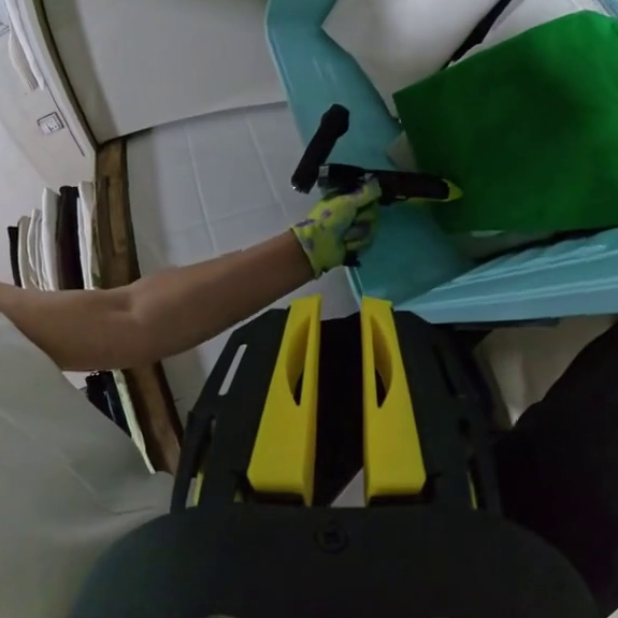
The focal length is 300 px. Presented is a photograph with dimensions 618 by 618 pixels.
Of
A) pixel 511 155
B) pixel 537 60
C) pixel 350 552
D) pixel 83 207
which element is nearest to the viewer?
pixel 350 552

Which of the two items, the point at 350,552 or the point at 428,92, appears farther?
the point at 428,92

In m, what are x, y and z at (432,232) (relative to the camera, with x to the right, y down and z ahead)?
(0.174, -0.108, 0.395)

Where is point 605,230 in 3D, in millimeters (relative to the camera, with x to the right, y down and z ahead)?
(245, -65, 167)

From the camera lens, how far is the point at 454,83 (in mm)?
218

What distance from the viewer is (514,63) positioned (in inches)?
6.11

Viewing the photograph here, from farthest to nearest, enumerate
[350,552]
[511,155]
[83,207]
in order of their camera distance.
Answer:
[83,207], [511,155], [350,552]

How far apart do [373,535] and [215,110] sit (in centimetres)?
73.3

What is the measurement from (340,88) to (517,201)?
1.054 ft

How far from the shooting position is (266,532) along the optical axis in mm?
47

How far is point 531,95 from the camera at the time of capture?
161 mm

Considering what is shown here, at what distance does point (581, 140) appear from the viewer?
0.14 meters

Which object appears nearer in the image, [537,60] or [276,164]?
[537,60]

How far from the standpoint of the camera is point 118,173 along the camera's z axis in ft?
1.66

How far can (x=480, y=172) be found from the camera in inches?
10.09

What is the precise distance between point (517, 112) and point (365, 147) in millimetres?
238

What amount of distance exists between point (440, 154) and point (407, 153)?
70 millimetres

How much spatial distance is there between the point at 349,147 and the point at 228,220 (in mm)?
276

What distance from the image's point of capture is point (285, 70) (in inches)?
14.95

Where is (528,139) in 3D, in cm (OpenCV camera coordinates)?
(18.4, -14.6, 18.8)

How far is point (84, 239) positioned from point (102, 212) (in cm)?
7.1

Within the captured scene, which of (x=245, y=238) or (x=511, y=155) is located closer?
(x=511, y=155)

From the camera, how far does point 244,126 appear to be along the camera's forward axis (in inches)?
23.37
